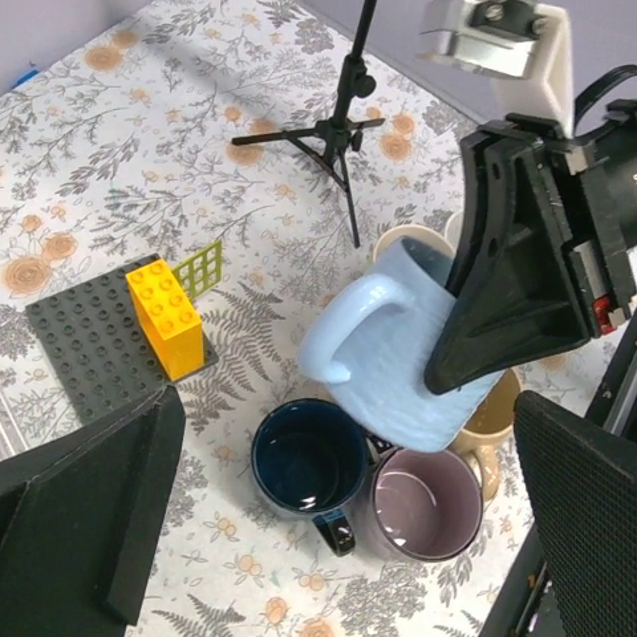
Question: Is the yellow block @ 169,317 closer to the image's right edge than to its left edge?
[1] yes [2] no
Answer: 2

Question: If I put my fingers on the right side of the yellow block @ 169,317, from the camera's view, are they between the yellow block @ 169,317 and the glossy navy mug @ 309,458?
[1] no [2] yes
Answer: 2

